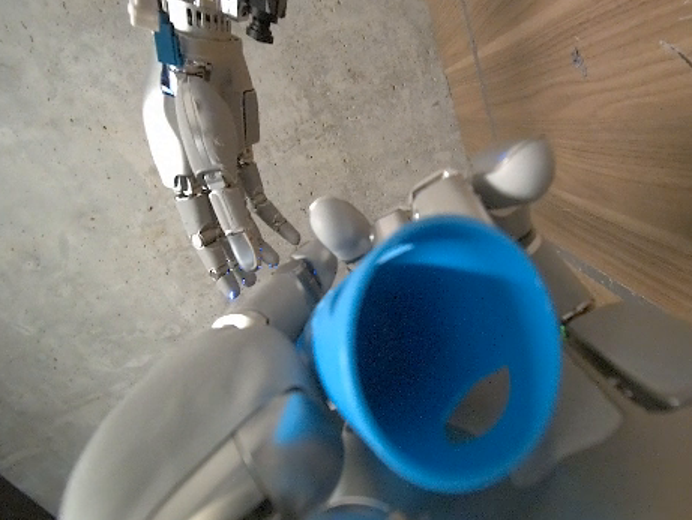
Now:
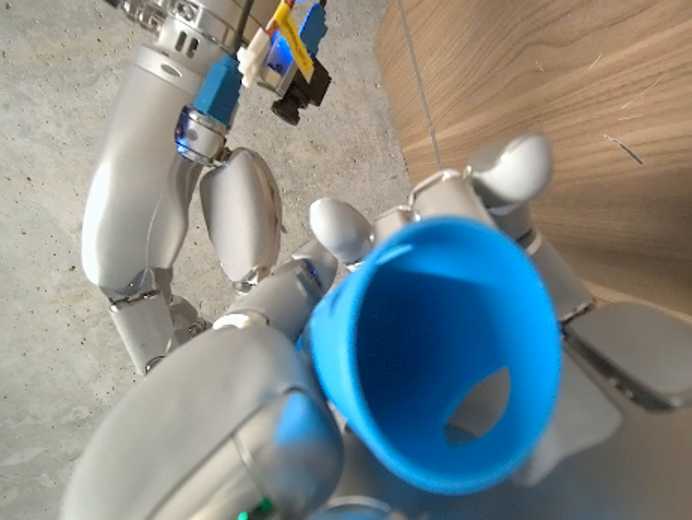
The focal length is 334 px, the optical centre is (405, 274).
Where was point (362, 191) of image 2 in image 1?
[402, 121]
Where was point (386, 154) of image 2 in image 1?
[427, 77]
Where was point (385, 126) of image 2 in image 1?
[426, 45]
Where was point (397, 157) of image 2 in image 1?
[439, 80]
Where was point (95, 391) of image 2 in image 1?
[182, 313]
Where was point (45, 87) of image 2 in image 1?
[103, 36]
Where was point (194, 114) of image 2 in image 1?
moved
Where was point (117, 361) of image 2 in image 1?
[196, 289]
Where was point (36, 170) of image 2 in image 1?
[109, 119]
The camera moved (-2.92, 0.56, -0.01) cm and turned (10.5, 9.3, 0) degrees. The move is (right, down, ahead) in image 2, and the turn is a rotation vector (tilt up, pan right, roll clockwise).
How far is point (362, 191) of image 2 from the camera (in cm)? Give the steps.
Same point in image 1: (402, 121)
Lens distortion: small, but non-square pixels can throw off triangulation
Depth ≈ 79.0 cm
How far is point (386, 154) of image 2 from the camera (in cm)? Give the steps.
Same point in image 1: (427, 77)
Lens distortion: small, but non-square pixels can throw off triangulation
Depth ≈ 78.8 cm
